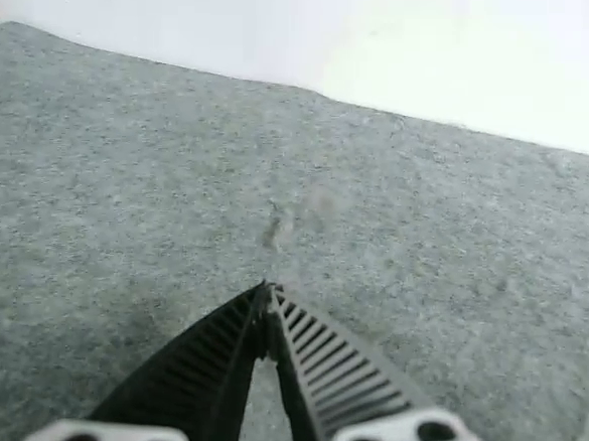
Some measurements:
[request] How far do you reckon the surface at column 363, row 270 is from the surface at column 562, row 373?
[a] 21.9 cm
[b] 11.3 cm
[reply] [b]
[request] When you look at this photo, can you tell me which of the two, the surface at column 264, row 22 or the surface at column 363, row 270, is positioned farther away from the camera that took it?
[a] the surface at column 363, row 270
[b] the surface at column 264, row 22
[reply] [b]
[request] Checking: how far is the surface at column 319, row 154 from my camera right now?
[a] 36.2 cm
[b] 21.6 cm
[reply] [a]
[request] Report the depth value at the surface at column 83, row 293.
[a] 35.7 cm
[b] 15.6 cm
[c] 10.3 cm
[d] 23.6 cm
[reply] [d]
